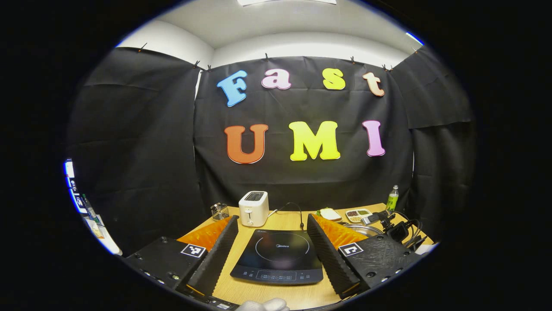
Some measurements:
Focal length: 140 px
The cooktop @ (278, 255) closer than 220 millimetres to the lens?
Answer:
No.
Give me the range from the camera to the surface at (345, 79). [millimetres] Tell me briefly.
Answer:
The camera is separated from the surface at (345, 79) by 818 millimetres.
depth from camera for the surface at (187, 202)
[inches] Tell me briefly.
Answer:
The distance between the lens and the surface at (187, 202) is 31.3 inches.
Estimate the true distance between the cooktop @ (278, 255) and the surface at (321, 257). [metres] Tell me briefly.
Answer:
Measured in 3D, the distance from the cooktop @ (278, 255) to the surface at (321, 257) is 0.390 metres.
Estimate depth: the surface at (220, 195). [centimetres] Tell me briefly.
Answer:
The camera sees the surface at (220, 195) at a depth of 93.2 centimetres.
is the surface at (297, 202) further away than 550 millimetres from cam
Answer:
Yes.
